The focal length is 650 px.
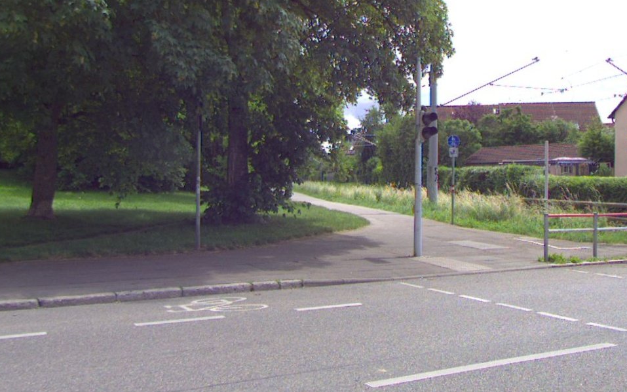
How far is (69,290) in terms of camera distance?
833 cm

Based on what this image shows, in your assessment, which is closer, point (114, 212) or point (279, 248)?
point (279, 248)

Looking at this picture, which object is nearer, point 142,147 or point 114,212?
point 142,147

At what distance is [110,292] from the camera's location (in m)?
8.45

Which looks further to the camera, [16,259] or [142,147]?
[142,147]

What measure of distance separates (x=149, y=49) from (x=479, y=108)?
69718 millimetres

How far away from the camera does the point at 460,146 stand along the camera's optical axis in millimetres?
74100

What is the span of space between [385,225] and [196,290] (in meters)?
10.6

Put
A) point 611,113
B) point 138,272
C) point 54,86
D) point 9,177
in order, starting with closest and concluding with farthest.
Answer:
point 138,272
point 54,86
point 9,177
point 611,113

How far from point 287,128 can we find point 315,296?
7.92 metres

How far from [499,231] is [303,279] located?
1020 cm

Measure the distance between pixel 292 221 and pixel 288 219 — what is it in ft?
1.23

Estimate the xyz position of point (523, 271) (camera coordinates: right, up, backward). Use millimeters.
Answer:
(3700, -1276, -11556)

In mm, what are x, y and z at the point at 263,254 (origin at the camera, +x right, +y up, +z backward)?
(-965, -1049, -12200)

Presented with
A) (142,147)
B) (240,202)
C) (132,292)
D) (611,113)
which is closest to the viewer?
(132,292)

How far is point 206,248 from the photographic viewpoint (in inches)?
494

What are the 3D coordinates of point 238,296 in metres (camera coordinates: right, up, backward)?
(-1.03, -1.31, -8.73)

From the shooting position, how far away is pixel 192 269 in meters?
10.3

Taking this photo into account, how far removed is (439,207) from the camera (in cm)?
2522

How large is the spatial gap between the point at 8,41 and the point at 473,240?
35.8 feet

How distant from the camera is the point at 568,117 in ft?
244

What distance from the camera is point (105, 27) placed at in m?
10.8

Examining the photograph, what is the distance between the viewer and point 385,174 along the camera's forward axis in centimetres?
7608
